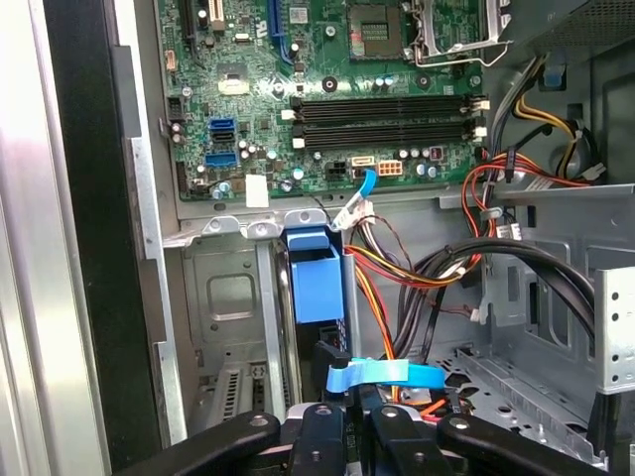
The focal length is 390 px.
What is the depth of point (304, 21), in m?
0.298
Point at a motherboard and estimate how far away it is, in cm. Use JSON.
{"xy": [305, 94], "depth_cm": 30.2}
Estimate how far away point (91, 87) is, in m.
0.135
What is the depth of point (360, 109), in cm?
30.4
